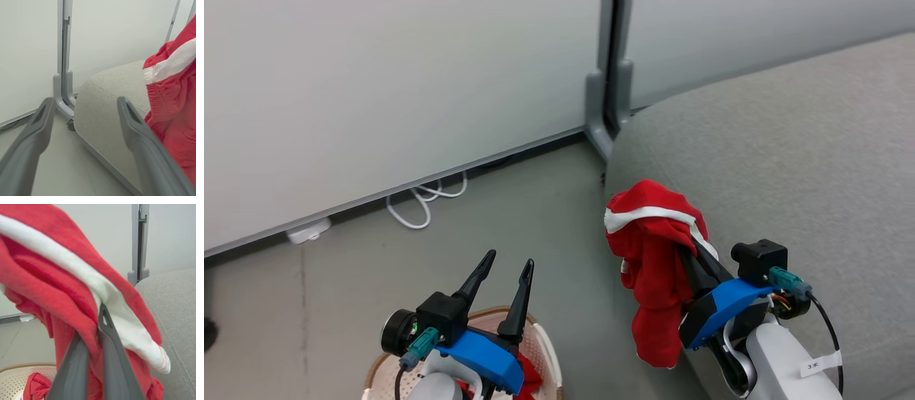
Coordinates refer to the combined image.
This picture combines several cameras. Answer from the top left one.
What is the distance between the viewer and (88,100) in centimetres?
54.9

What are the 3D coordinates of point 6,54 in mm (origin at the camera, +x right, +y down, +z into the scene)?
(-340, -164, 587)

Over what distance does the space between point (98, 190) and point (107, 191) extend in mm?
34

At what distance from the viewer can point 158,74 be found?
0.169 meters

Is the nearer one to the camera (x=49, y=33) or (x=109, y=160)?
(x=109, y=160)

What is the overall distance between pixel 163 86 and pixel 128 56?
1.058 m

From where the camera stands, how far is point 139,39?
1.178 meters

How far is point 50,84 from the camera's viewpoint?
0.805m

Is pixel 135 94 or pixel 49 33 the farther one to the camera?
pixel 49 33

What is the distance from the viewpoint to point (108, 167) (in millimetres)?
583

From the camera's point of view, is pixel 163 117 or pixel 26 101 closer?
pixel 163 117

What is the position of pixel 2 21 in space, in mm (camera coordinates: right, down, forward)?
(-327, -259, 527)

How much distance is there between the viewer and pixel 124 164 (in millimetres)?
492

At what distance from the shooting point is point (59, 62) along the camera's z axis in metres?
0.785

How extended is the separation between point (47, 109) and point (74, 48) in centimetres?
76.6

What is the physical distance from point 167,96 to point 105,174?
0.552 m

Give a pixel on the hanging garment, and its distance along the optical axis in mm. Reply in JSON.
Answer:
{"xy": [195, 84], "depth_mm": 178}

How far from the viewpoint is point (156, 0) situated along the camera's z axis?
109.8cm
